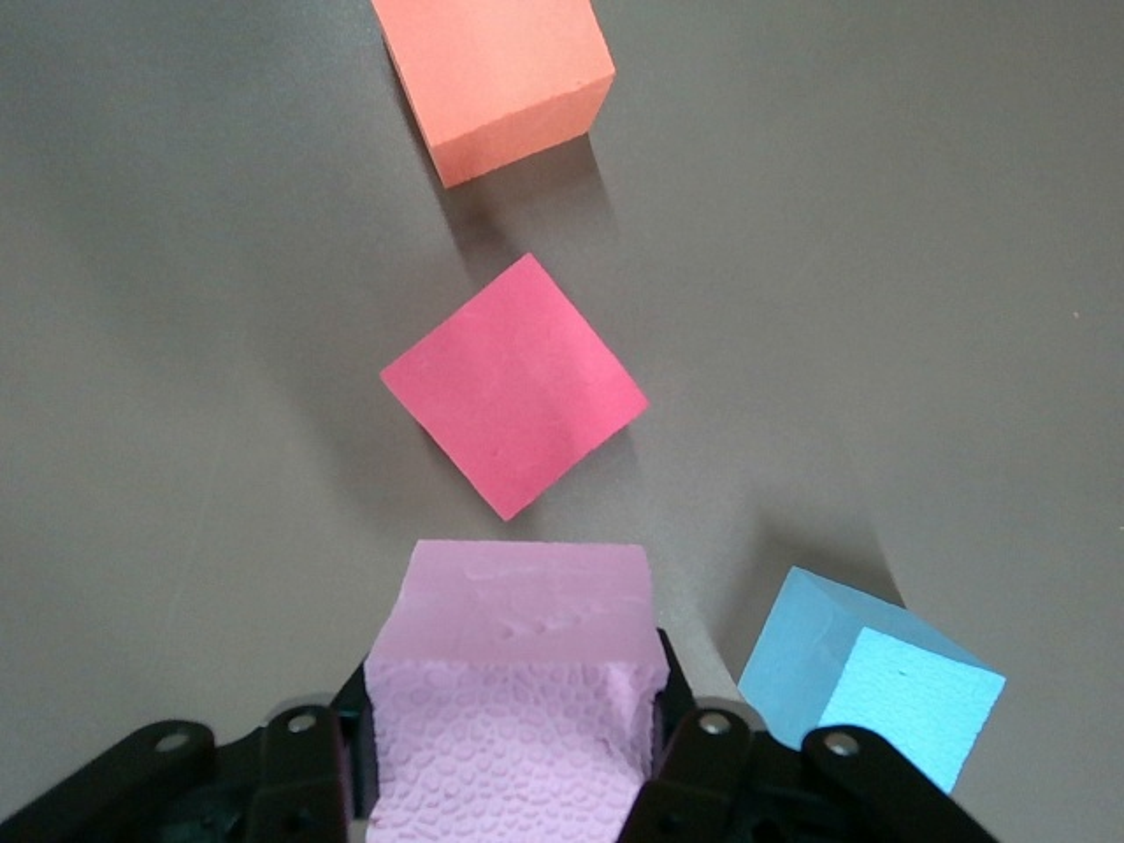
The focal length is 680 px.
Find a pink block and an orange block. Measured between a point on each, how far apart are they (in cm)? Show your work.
Pink block: at (513, 385), depth ≈ 21.0 cm
Orange block: at (504, 78), depth ≈ 19.8 cm
Difference in the image plane ≈ 8.9 cm
Depth difference = 21.0 − 19.8 = 1.2 cm
Straight-line distance = √(difference in the image plane² + depth difference²) = √(8.9² + 1.2²) = 9.0 cm
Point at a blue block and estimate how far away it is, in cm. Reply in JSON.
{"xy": [840, 657], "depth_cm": 23.8}
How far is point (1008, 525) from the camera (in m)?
0.30
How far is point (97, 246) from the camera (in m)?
0.25
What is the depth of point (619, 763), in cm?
12.7
